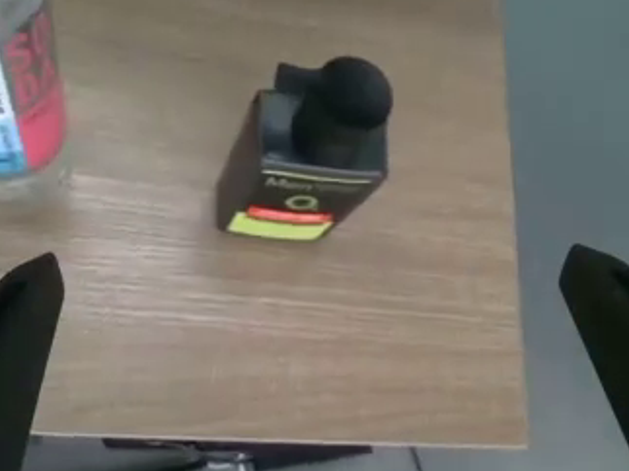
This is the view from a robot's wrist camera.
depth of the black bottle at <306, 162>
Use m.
roughly 0.280m

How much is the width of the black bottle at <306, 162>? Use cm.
roughly 7.2cm

